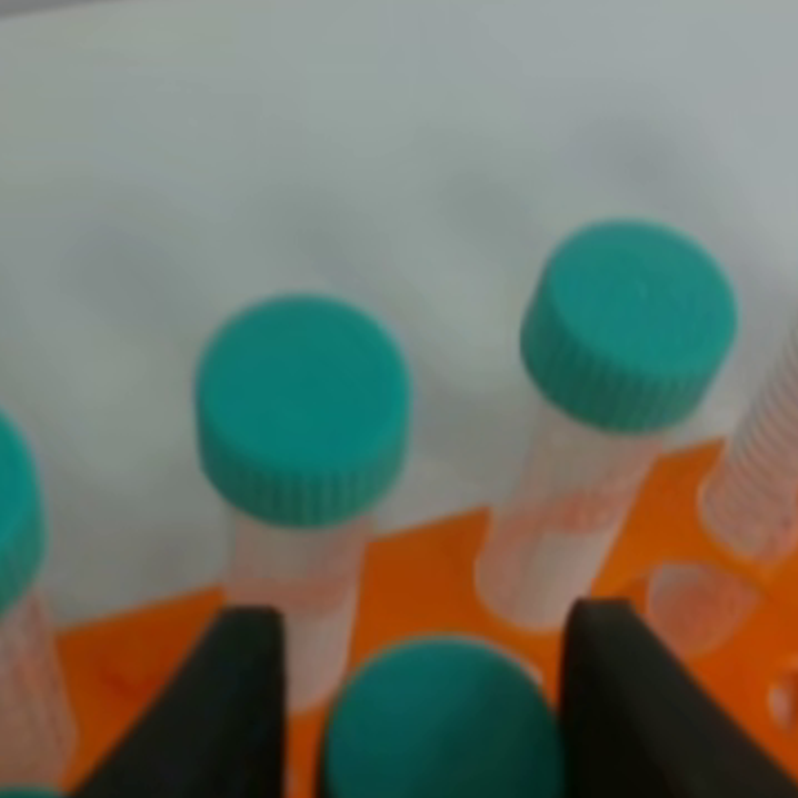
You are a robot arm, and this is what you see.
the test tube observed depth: 10.5 cm
